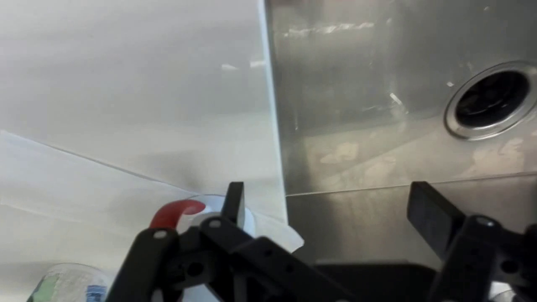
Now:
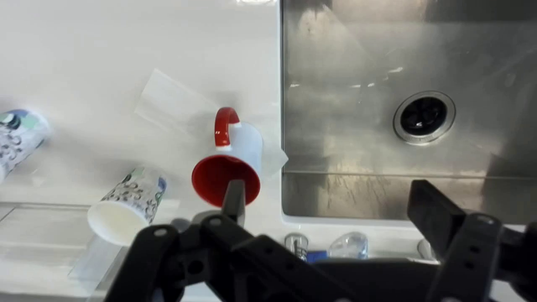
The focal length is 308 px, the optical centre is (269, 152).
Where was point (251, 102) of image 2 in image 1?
[223, 166]
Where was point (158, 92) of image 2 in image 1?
[28, 171]
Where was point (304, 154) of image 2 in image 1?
[312, 171]
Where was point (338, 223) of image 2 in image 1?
hidden
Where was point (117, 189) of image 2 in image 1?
out of view
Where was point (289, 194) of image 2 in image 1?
hidden
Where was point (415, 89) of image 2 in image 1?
[486, 65]
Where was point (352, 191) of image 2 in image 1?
[387, 219]
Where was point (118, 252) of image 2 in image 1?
out of view
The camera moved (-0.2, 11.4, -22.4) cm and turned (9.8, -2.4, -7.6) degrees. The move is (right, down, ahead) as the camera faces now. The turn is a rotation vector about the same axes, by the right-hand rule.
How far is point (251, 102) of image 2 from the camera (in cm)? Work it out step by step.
In image 1: (223, 166)
Lens distortion: small
With the camera's turn undone = (223, 166) rotated by (-9.8, 2.4, 7.6) degrees = (230, 214)
Parallax in y = 214 - 102 = 112 px
Pixels from centre = 214 - 152 = 62 px
Depth = (focal length * move down - pixels from centre * move ahead) / parallax = (308 * 11.4 - 62 * (-22.4)) / 112 = (3511.2 - (-1388.8)) / 112 = 4900 / 112 = 43.8 cm
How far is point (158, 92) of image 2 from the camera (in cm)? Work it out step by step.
In image 1: (28, 171)
Lens distortion: small
With the camera's turn undone = (28, 171) rotated by (-9.8, 2.4, 7.6) degrees = (41, 192)
Parallax in x = 41 - 158 = -117 px
Pixels from centre = 41 - 269 = -228 px
Depth = (focal length * move right - pixels from centre * move ahead) / parallax = (308 * (-0.2) - (-228) * (-22.4)) / (-117) = (-61.6 - 5107.2) / (-117) = -5168.8 / (-117) = 44.2 cm
